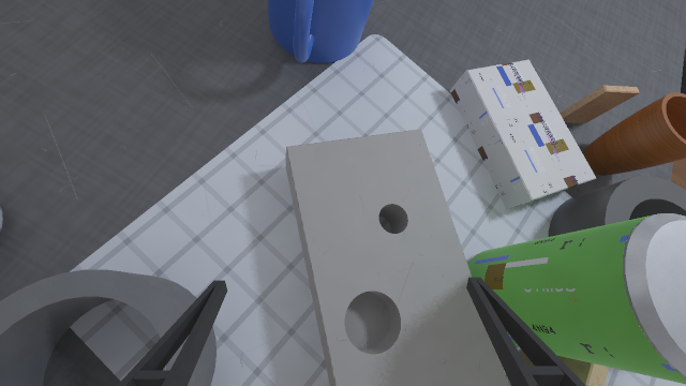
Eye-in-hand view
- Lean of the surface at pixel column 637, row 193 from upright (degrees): 90
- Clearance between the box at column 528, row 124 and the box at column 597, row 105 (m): 0.03
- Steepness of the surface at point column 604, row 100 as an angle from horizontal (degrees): 90
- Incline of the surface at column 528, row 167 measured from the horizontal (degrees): 0
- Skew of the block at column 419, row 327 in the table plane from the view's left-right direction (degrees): 76
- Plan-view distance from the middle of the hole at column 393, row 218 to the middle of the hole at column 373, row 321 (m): 0.06
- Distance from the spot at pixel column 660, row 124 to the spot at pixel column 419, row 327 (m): 0.23
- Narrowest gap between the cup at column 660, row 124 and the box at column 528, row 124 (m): 0.03
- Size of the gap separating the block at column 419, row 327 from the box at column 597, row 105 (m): 0.16
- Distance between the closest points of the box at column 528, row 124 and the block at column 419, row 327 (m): 0.07
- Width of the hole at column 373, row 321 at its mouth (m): 0.03
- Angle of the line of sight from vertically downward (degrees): 21
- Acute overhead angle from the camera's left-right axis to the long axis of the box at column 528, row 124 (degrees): 71
